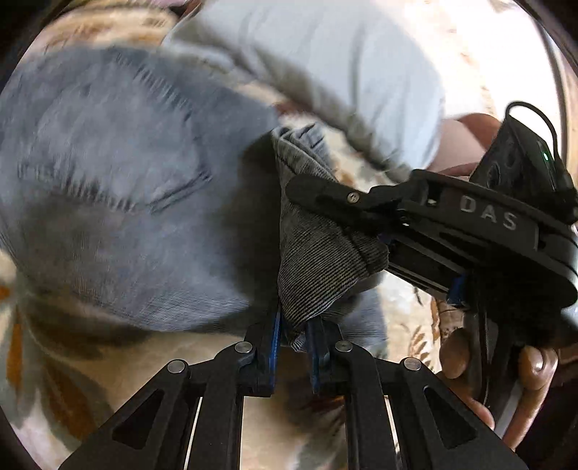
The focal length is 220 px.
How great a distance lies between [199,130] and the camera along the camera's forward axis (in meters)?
0.146

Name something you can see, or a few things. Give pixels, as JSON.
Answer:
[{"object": "cream floral blanket", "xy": [65, 405]}]

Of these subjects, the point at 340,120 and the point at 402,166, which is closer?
the point at 340,120

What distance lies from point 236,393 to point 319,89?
38.8cm

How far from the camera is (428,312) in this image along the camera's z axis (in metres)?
0.359

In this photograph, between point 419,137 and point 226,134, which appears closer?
point 226,134

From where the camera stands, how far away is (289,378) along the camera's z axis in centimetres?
14.6

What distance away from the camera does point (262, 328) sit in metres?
0.093

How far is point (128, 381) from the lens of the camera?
81mm

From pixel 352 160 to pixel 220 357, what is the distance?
39.7 cm

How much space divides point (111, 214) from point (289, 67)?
0.321 m

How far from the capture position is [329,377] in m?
0.067

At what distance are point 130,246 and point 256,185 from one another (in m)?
0.102

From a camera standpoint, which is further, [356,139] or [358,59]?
[356,139]

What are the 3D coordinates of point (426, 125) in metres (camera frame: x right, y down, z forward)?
(0.313, -0.280, 0.393)

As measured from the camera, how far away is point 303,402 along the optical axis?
14.4cm

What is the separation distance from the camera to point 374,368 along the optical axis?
0.214 feet

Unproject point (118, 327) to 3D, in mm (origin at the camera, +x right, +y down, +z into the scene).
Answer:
(-97, 46, 91)
